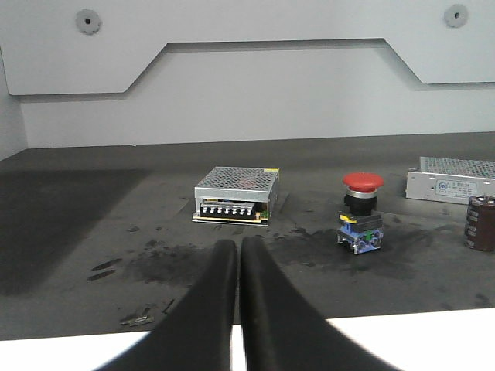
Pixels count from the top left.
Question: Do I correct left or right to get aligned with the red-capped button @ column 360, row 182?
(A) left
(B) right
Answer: (B)

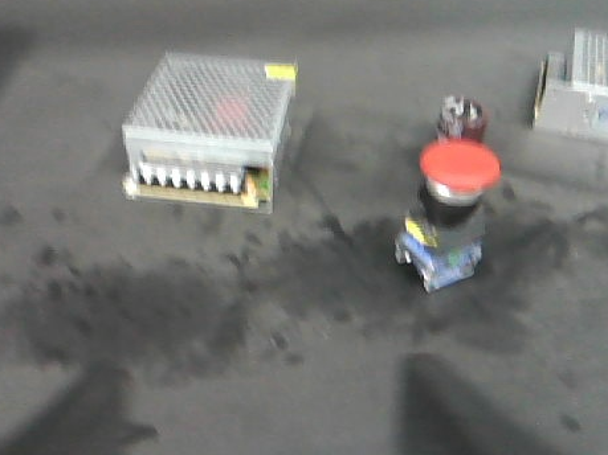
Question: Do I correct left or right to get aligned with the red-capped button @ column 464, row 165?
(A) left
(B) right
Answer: (B)

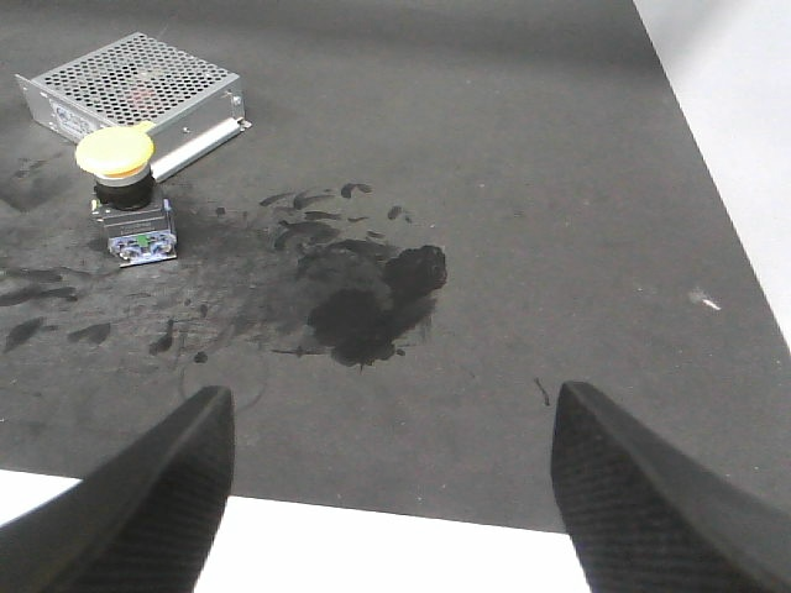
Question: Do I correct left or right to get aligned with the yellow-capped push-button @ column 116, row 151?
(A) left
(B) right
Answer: (A)

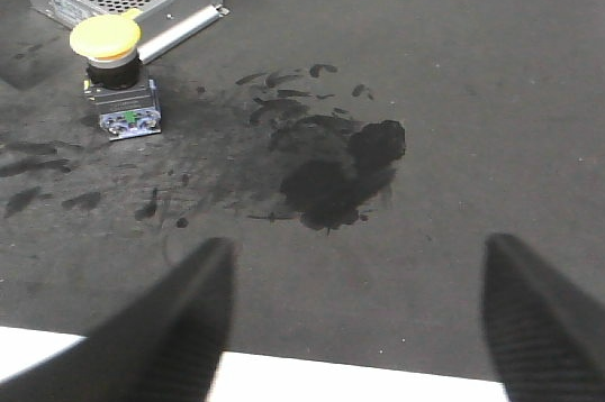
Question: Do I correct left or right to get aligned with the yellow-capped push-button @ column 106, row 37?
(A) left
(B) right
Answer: (A)

